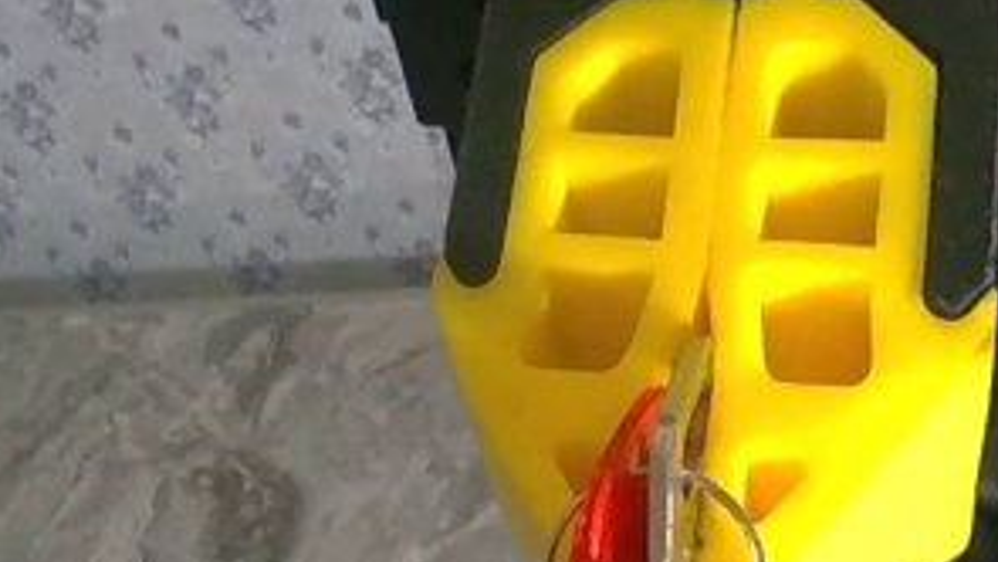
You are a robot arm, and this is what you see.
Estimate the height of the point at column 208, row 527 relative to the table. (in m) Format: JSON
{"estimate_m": 0.000}
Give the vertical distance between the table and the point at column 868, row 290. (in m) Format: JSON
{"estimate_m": 0.340}
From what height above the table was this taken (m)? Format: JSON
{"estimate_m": 0.407}
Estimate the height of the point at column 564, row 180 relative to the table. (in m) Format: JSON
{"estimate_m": 0.347}
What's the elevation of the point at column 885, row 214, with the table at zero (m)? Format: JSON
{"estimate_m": 0.344}
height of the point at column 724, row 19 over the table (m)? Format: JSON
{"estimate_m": 0.356}
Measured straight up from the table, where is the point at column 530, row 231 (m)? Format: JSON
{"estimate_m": 0.344}
